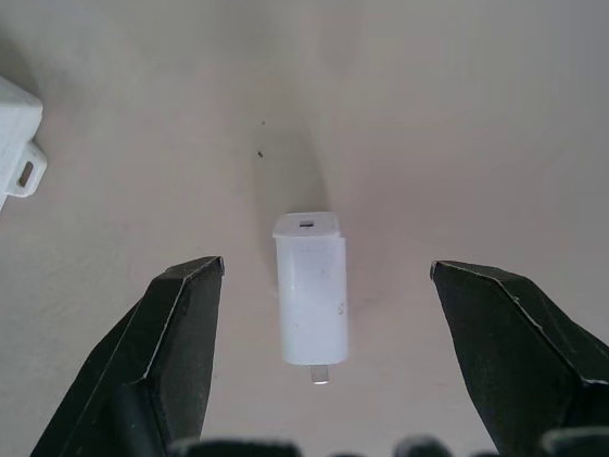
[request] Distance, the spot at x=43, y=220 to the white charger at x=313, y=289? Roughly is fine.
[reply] My estimate is 112 millimeters.
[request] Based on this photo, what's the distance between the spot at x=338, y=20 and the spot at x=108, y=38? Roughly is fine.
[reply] They're about 80 millimeters apart.
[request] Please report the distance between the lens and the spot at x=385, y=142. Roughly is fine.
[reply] Approximately 158 millimeters.
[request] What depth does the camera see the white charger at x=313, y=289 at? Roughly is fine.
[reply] Close to 143 millimeters.
